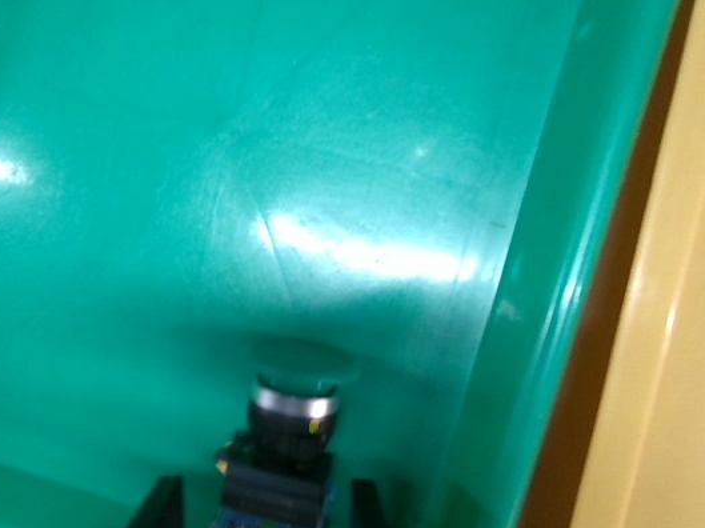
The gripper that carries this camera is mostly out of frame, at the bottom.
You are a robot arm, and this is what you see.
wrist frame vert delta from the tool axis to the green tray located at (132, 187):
up: 0.105 meters
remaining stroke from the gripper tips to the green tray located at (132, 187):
0.042 meters
